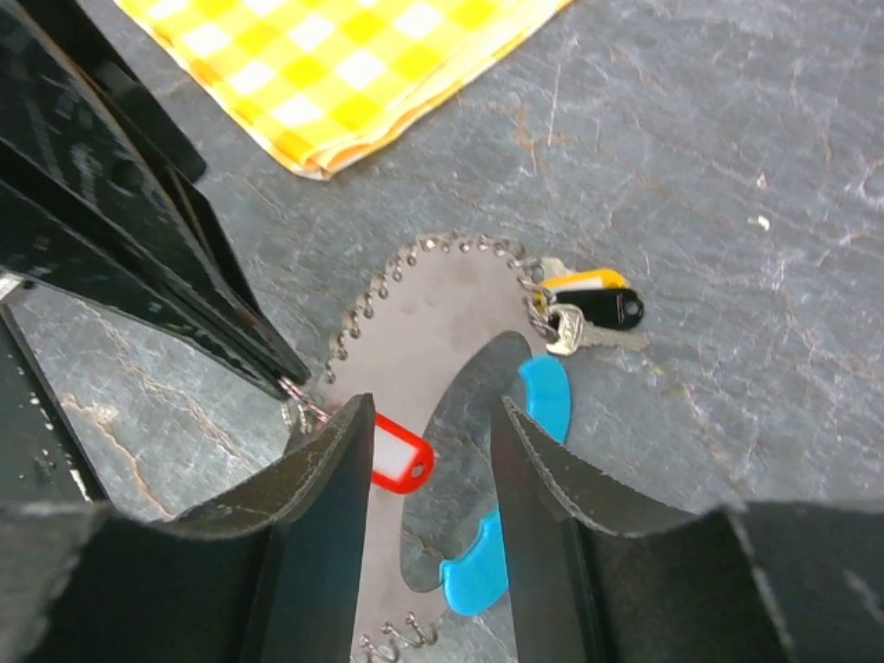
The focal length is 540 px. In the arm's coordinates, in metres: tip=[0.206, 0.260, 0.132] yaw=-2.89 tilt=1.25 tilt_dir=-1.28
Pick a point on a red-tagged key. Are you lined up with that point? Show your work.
Red-tagged key: at (404, 455)
Spot straight below the gripper: (463, 468)
Gap right in the image ≈ -0.017 m
Gap up in the image ≈ -0.004 m
Image right, in the arm's axes = (cos(yaw), sin(yaw)) = (cos(-2.89), sin(-2.89)) = (-0.969, -0.249)
Image up, in the arm's axes = (-sin(yaw), cos(yaw)) = (0.249, -0.969)
Move = gap right × image right + gap up × image up = -0.017 × (-0.969, -0.249) + (-0.004) × (0.249, -0.969) = (0.015, 0.008) m
Target = tip + move = (0.206, 0.260) + (0.015, 0.008) = (0.221, 0.268) m
Distance to move = √(0.015² + 0.008²) = 0.017 m
Lined up (within 0.02 m)? 0.017 < 0.02, so yes
